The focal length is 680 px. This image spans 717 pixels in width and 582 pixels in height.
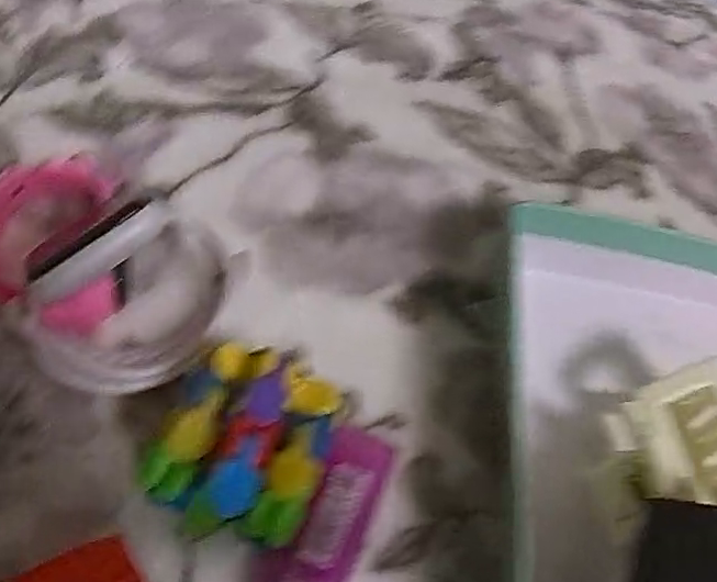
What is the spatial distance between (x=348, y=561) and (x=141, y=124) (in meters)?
0.164

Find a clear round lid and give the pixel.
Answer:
[158, 332]

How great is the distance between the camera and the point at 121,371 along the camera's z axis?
6.56 inches

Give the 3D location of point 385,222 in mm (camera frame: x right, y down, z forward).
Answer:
(9, -22, 220)

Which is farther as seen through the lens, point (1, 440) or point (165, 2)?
point (165, 2)

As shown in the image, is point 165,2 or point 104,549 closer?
point 104,549

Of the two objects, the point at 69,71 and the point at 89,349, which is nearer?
the point at 89,349

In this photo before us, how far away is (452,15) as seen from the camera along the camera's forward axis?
296 mm

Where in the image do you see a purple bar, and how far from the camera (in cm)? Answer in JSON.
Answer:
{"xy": [306, 573], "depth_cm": 15.0}

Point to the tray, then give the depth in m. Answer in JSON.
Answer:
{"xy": [515, 385], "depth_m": 0.165}

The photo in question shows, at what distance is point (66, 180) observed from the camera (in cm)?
20.4

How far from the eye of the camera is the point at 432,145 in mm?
246

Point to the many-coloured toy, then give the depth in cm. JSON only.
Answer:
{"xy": [235, 462], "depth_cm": 13.6}

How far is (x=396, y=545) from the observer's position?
0.551 ft

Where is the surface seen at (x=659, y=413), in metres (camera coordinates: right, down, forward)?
(0.084, 0.029, 0.172)

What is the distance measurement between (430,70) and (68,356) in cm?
18.6

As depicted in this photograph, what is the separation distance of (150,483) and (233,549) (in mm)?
32

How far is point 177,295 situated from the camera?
19.6 centimetres

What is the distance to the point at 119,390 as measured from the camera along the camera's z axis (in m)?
0.167

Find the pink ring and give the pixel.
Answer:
[27,210]

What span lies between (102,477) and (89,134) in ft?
0.414

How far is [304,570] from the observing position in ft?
0.492
